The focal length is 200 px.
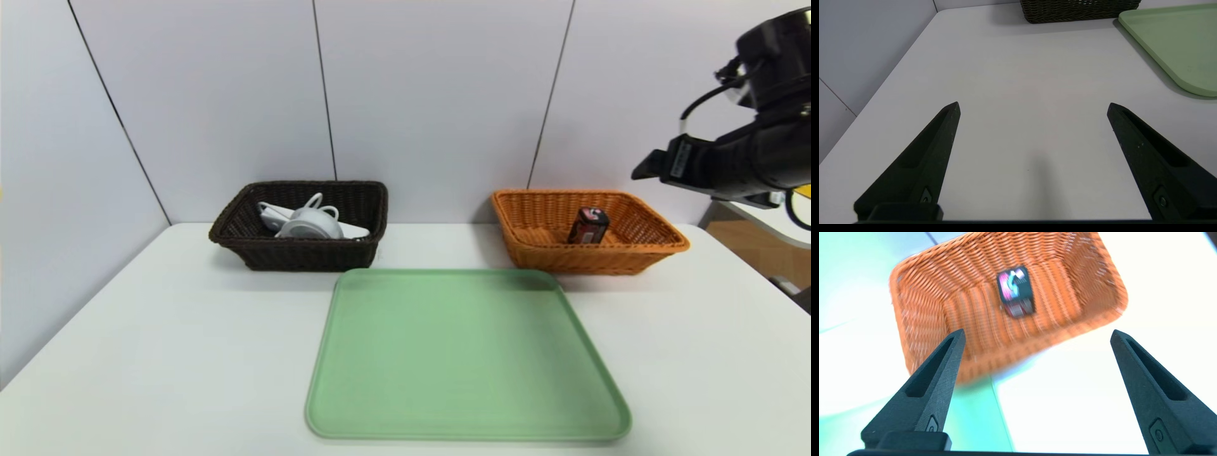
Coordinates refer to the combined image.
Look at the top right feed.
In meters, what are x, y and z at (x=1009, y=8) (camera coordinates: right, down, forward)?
(-0.023, -0.278, 0.530)

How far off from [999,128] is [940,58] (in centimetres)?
21.7

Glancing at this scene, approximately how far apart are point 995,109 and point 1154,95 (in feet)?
0.665

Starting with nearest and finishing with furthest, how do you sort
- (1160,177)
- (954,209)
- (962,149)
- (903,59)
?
(1160,177) < (954,209) < (962,149) < (903,59)

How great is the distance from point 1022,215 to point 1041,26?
37.9 cm

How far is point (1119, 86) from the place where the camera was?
10.66 inches

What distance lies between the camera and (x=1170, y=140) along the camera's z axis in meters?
0.204

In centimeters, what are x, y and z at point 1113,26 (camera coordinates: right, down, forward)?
(19.4, -17.6, 40.2)

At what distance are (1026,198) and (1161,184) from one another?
121mm

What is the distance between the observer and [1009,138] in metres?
0.226

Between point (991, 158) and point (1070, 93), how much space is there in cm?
13.8

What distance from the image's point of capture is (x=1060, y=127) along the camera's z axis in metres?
0.230

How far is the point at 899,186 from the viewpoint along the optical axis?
0.216 feet

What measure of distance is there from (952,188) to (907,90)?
0.194m

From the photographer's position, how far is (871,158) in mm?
224

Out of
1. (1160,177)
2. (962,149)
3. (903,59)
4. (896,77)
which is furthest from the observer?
(903,59)

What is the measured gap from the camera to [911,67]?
358 millimetres

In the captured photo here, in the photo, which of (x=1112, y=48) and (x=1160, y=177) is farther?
(x=1112, y=48)

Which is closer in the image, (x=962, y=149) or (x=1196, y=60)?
(x=962, y=149)

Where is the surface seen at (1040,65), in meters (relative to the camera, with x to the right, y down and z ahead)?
(0.037, -0.078, 0.325)

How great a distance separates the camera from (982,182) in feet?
0.627

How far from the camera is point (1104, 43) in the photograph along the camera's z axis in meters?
0.355

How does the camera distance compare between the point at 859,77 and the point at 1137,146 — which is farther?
the point at 859,77
